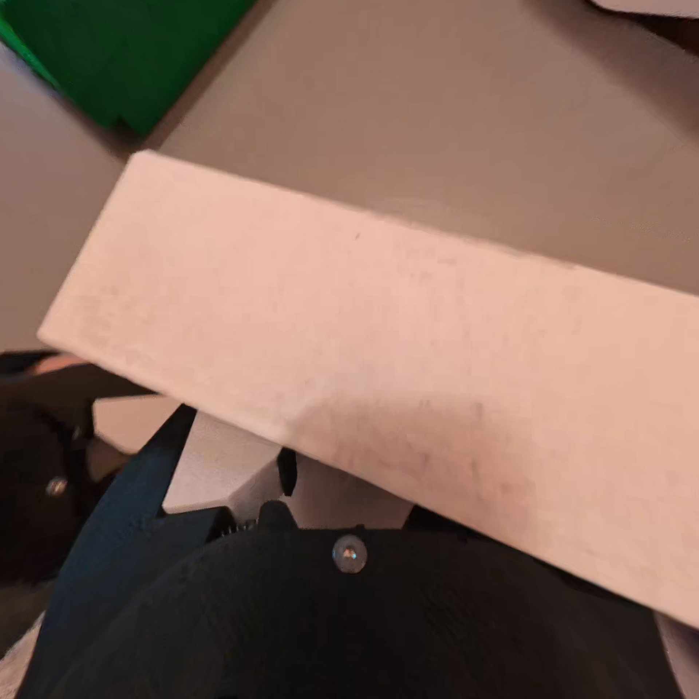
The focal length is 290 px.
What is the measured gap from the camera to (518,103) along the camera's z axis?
21.1 cm

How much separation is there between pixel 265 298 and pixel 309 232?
18 mm

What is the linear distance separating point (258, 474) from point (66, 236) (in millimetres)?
339

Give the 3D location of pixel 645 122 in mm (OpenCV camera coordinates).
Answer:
(198, -151, 196)

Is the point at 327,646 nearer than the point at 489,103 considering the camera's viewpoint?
Yes

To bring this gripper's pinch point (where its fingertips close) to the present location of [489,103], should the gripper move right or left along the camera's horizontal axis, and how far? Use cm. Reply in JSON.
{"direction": "right", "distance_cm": 10.2}

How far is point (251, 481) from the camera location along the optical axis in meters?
0.064

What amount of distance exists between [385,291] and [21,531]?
168 millimetres

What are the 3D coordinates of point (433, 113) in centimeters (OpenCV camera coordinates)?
(6.3, -17.8, 22.1)

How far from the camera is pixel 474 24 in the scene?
0.220m

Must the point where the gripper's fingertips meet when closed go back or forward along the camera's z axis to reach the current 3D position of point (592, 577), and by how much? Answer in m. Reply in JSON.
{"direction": "back", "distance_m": 0.104}

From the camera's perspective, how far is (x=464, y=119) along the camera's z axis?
0.217 metres

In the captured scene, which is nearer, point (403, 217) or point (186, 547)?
point (186, 547)

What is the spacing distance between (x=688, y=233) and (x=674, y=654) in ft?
0.837

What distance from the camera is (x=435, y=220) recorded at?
0.705ft

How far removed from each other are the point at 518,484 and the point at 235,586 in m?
0.049

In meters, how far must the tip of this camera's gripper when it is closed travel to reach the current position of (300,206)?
0.089

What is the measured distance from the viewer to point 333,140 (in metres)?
0.233

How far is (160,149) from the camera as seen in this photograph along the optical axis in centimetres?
25.9

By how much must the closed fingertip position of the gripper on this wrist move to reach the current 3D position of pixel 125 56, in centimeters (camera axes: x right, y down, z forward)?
(-16.2, -19.7, 5.9)

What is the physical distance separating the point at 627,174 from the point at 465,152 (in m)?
0.106

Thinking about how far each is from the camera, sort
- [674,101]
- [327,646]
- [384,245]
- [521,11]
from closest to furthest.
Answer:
[327,646]
[384,245]
[674,101]
[521,11]

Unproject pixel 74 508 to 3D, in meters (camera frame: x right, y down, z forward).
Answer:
(-0.113, 0.066, 0.121)

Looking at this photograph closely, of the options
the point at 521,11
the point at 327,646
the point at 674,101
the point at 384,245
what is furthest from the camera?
the point at 521,11

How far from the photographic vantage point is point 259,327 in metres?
0.064

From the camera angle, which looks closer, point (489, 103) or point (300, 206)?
point (300, 206)

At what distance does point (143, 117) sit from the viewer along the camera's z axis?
0.248 metres
